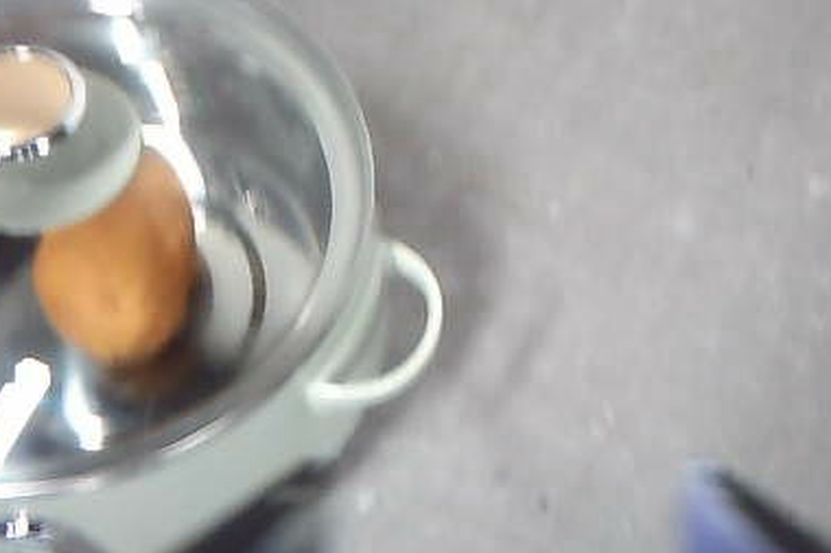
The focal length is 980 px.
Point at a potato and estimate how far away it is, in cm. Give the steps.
Location: (116, 280)
Endpoints: (56, 333), (191, 224)
Size in pixels = √((191 − 56)² + (333 − 224)²) = 174 px
Physical size ≈ 7.0 cm
Depth = focal length × physical size / size in pixels = 980 × 7.0 / 174 = 39.4 cm
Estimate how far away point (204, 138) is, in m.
0.46
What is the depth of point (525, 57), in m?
0.61
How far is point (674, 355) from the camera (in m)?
0.52
